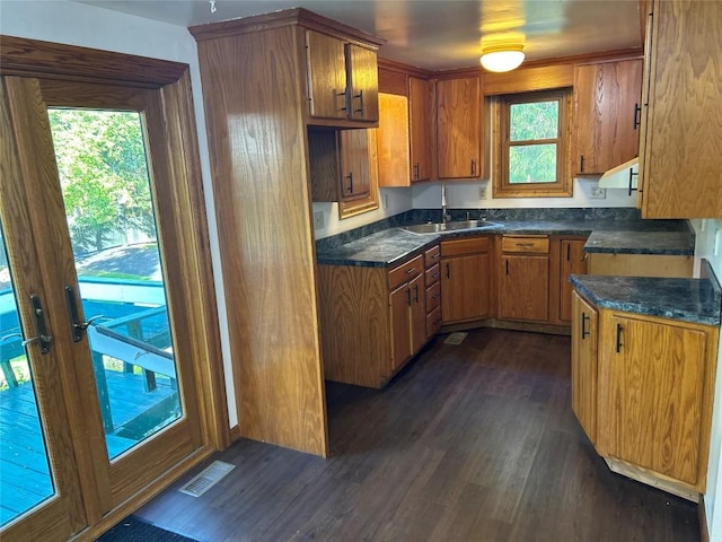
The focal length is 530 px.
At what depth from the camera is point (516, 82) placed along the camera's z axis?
4.39 meters

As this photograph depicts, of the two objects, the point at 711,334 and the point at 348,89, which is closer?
the point at 711,334

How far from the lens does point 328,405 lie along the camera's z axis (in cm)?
338

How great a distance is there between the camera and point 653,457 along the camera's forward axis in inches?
91.6

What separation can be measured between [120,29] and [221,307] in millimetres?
1413

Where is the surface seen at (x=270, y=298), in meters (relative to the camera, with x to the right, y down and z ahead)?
(-0.48, 0.15, 2.77)

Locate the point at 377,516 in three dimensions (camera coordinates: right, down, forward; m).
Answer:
(0.07, 1.09, 2.34)

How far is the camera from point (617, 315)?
233 centimetres

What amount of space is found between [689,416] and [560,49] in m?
2.68

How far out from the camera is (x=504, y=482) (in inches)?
99.8

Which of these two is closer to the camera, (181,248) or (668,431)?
(668,431)

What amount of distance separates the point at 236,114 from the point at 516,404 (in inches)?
92.5

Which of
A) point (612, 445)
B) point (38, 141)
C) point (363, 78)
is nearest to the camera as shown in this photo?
point (38, 141)

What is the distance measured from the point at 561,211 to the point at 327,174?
2.36 meters

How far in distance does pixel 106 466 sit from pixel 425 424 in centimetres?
170

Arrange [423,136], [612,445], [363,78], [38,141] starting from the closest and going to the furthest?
[38,141] → [612,445] → [363,78] → [423,136]

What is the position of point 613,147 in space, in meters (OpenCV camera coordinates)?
(1.97, -0.96, 4.12)

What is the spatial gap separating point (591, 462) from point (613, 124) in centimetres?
266

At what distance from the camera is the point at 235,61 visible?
2551 millimetres

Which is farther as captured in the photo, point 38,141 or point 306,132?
point 306,132

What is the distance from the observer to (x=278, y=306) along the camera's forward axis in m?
2.75

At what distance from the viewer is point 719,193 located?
1.89 m

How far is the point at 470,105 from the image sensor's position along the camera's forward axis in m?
4.53
